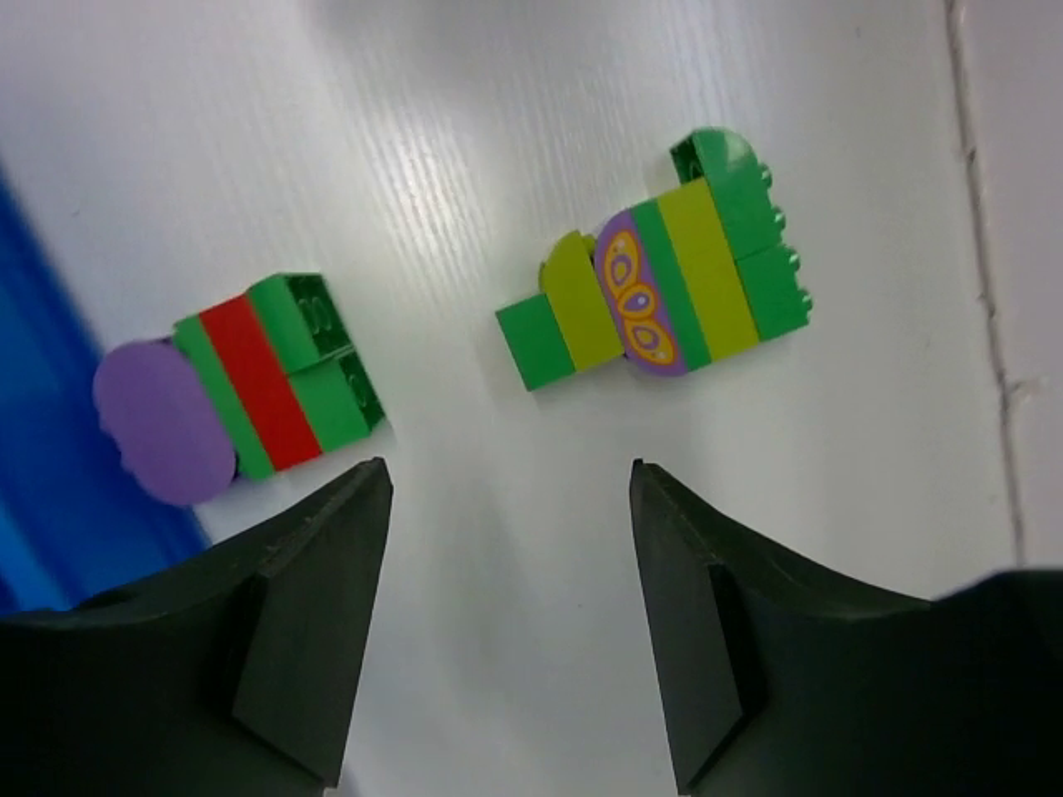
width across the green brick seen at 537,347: 1.9cm.
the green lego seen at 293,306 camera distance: 21.1cm.
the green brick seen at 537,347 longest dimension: 3.0cm.
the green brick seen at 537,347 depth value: 23.4cm.
